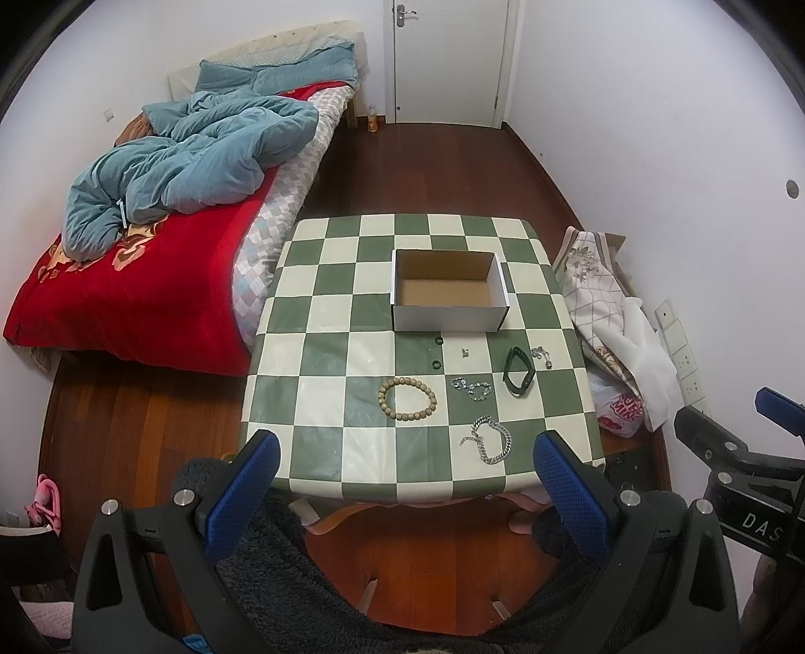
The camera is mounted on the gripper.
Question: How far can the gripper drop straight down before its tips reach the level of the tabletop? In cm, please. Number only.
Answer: 30

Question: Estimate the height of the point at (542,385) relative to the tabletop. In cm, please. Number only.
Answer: 0

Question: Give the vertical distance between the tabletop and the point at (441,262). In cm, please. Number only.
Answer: 4

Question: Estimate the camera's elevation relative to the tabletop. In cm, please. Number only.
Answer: 43

